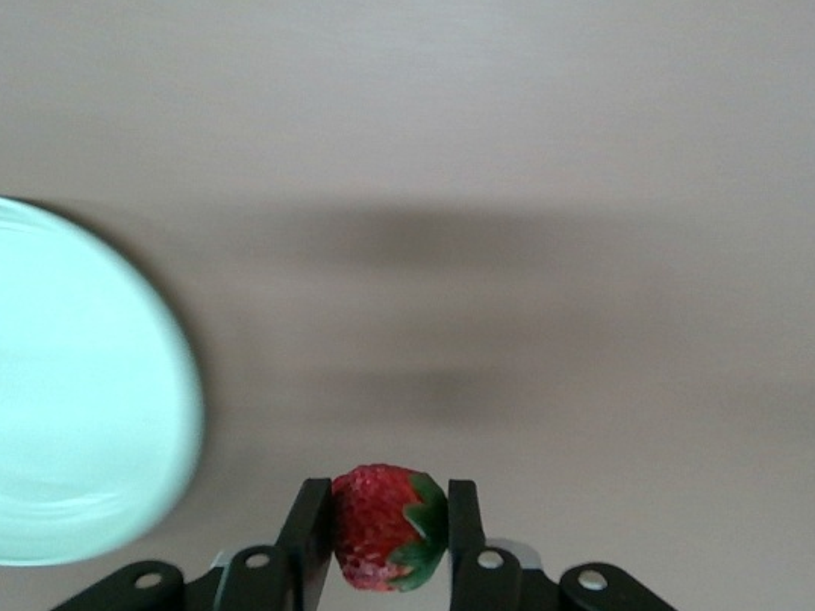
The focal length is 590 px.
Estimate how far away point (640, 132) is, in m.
0.273
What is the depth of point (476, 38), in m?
0.261
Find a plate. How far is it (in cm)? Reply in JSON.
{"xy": [41, 376], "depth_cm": 30.4}
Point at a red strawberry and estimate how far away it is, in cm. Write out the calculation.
Location: (371, 534)
Endpoints: (390, 466), (390, 590)
Size in pixels = 590 - 466 = 124 px
Actual size ≈ 3.1 cm
Distance from the camera = focal length · actual size / size in pixels = 590 · 3.1 / 124 = 14.8 cm
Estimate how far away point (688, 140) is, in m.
0.273
